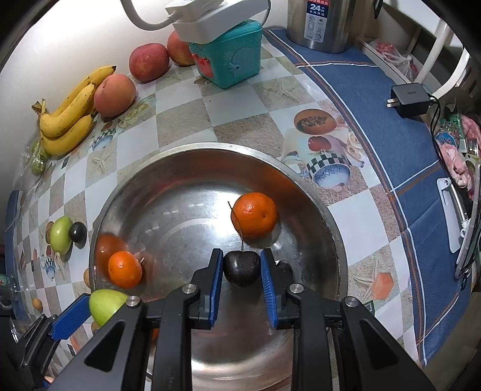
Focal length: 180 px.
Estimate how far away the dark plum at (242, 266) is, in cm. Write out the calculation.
Real span ≈ 2.6 cm
Edge pixels: (242, 250), (242, 287)
Apparent span = 287 - 250 = 37 px
Distance from the camera = focal length × real span / apparent span = 180 × 2.6 / 37 = 12.6 cm
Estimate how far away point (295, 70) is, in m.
0.213
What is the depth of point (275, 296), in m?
0.075
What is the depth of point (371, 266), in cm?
14.1
